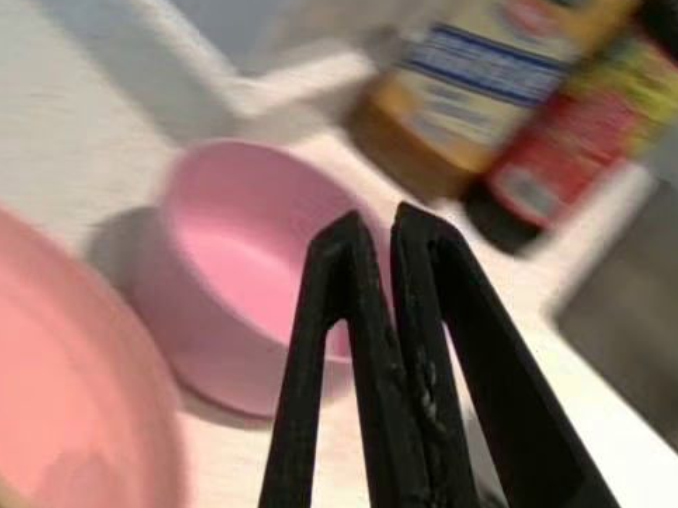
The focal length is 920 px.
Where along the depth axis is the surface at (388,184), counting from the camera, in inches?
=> Looks like 21.5 in.
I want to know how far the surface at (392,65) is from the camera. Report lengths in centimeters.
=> About 52.6 cm.
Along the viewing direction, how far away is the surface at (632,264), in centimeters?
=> The camera is 93.3 cm from the surface at (632,264).
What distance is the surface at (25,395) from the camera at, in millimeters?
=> That's 290 mm.
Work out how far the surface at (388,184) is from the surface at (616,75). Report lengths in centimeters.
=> Estimated: 14.7 cm.
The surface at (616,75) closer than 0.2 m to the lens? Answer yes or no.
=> no
